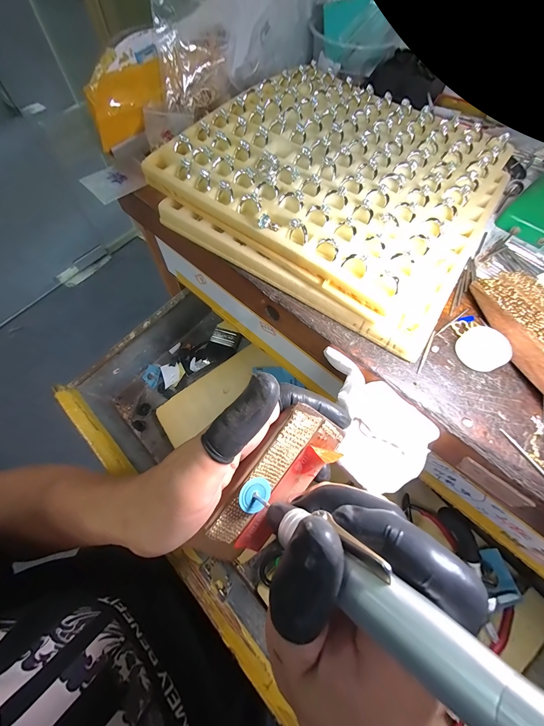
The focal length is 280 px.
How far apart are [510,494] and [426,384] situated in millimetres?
93

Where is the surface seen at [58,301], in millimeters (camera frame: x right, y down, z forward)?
(-1047, -302, 1349)

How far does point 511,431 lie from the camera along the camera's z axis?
0.188 m

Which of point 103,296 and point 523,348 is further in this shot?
point 103,296

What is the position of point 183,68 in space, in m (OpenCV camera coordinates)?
(-0.089, -0.295, 0.276)

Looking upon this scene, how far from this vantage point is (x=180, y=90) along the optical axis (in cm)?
28.4

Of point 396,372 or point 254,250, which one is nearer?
point 396,372

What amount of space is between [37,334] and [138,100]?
4.612ft

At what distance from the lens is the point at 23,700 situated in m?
0.156

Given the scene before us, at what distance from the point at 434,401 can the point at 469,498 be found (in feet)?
0.429

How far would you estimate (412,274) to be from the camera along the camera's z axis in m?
0.203

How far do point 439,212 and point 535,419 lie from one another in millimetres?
174

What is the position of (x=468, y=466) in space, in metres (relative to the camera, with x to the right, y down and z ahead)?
(0.151, 0.080, 0.211)

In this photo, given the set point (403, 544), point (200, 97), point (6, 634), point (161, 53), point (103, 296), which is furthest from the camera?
point (103, 296)

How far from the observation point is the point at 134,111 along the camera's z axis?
281mm

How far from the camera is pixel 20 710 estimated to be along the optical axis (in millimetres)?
153

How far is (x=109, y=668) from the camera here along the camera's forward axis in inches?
7.81

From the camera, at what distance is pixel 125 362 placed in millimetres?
443

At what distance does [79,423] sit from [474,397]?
0.446 metres

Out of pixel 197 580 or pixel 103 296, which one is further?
pixel 103 296

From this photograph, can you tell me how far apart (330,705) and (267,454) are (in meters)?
0.104

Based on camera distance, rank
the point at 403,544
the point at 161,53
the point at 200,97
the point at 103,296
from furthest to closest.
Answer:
the point at 103,296 → the point at 200,97 → the point at 161,53 → the point at 403,544

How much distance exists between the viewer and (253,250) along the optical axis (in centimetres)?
23.2
